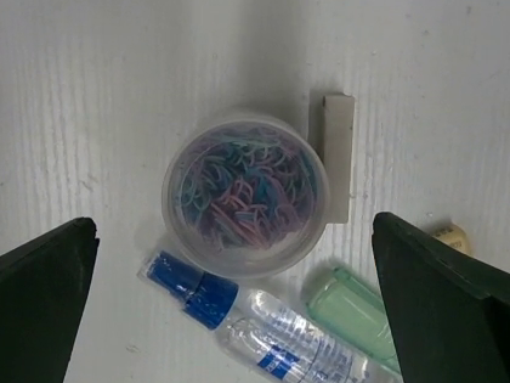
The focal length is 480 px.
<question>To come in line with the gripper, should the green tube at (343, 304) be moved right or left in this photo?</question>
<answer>Left.</answer>
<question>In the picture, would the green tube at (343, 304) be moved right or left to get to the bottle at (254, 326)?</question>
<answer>Left.</answer>
